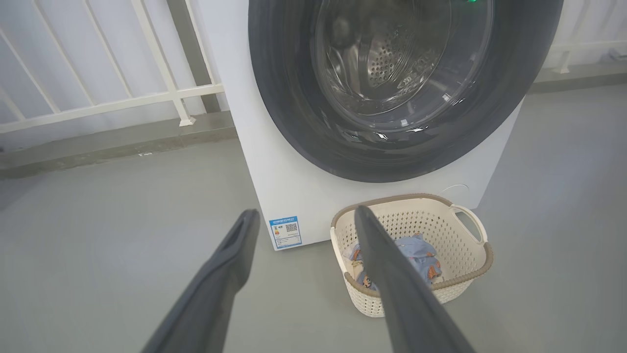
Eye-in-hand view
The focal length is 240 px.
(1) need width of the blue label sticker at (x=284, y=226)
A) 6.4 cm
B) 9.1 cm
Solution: A
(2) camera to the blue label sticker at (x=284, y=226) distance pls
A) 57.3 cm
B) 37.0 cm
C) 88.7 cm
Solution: A
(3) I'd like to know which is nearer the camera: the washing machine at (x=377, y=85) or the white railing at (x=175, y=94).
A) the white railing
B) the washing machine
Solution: B
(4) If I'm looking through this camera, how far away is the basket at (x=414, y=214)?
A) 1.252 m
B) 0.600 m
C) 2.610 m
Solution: B
